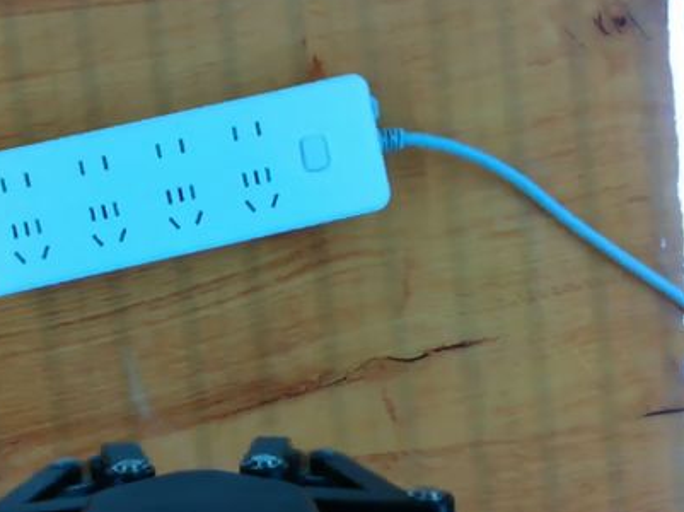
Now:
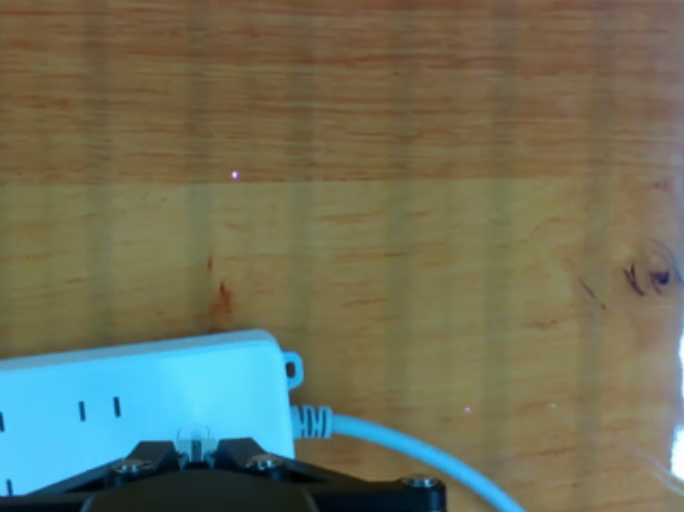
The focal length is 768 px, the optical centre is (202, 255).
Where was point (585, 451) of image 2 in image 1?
[585, 151]
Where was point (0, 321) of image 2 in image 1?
[164, 96]
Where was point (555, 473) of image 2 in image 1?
[565, 169]
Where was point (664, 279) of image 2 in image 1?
[622, 22]
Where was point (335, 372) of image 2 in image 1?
[400, 111]
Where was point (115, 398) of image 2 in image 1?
[256, 122]
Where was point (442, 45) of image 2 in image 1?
out of view
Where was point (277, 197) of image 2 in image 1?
out of view
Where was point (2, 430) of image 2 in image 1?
[183, 152]
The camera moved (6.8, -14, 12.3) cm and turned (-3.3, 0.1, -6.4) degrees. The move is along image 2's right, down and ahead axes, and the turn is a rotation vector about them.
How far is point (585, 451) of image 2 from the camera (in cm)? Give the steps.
Match in image 1: (585, 151)
Lens distortion: small
Without the rotation = (585, 151) rotated by (3.3, -0.1, 6.4) degrees = (598, 150)
Parallax in y = 150 - 451 = -301 px
Pixels from centre = 150 - 255 = -105 px
Depth = (focal length * move down - pixels from centre * move ahead) / parallax = (768 * (-14) - (-105) * 12.3) / (-301) = (-10752 - (-1291.5)) / (-301) = -9460.5 / (-301) = 31.4 cm
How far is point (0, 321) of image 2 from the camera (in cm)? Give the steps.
Match in image 1: (164, 96)
Lens distortion: small
Without the rotation = (164, 96) rotated by (3.3, -0.1, 6.4) degrees = (183, 46)
Parallax in y = 46 - 321 = -275 px
Pixels from centre = 46 - 255 = -209 px
Depth = (focal length * move down - pixels from centre * move ahead) / parallax = (768 * (-14) - (-209) * 12.3) / (-275) = (-10752 - (-2570.7)) / (-275) = -8181.3 / (-275) = 29.8 cm
